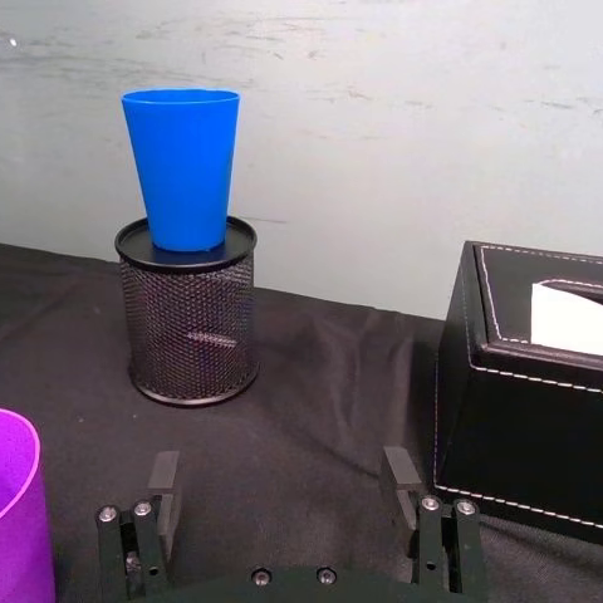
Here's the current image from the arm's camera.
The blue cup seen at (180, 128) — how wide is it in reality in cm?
approx. 5.0 cm
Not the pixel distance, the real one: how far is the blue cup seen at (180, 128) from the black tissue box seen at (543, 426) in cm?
approx. 21.2 cm
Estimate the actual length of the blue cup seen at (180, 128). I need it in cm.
approx. 9.5 cm
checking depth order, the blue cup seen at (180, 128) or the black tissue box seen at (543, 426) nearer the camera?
the black tissue box
